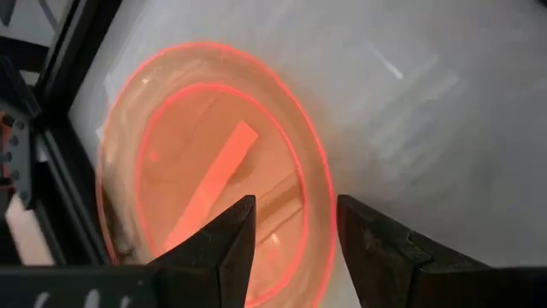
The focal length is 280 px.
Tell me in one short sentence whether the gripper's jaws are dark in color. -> Yes, the gripper's jaws are black.
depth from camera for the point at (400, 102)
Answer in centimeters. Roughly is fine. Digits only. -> 11
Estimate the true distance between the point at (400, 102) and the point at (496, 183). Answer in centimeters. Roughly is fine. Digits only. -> 4
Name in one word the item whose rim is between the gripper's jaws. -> Plate
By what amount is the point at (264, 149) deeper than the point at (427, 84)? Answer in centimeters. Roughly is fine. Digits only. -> 4
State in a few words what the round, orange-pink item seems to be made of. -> Translucent plastic
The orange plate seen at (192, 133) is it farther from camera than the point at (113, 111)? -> no
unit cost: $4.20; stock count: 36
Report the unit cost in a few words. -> $4.20
